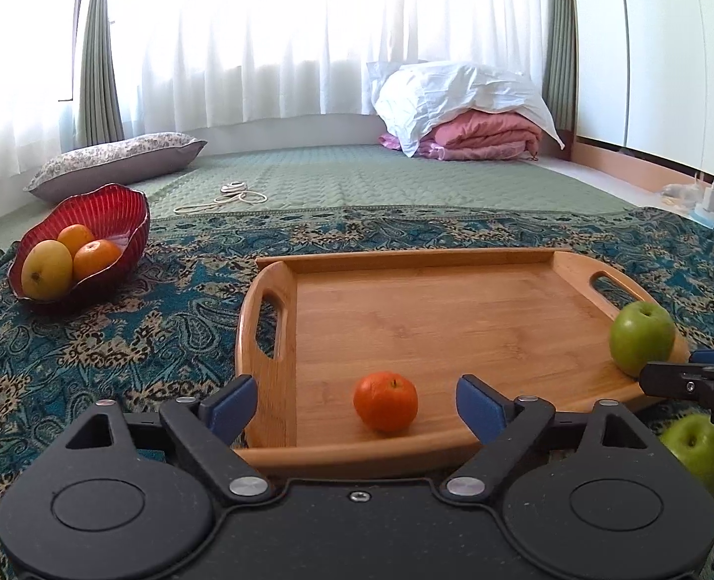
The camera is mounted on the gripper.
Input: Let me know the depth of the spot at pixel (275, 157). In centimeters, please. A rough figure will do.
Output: The depth of the spot at pixel (275, 157) is 137 cm.
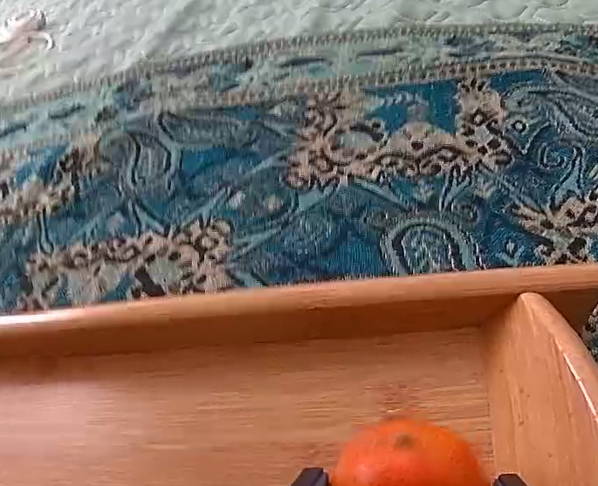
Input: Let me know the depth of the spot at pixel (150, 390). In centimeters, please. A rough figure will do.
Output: The depth of the spot at pixel (150, 390) is 22 cm.
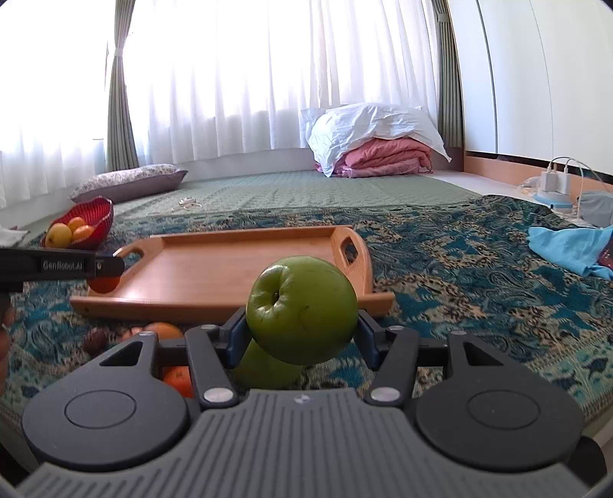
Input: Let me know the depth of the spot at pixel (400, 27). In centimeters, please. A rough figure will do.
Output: The depth of the spot at pixel (400, 27) is 141 cm.
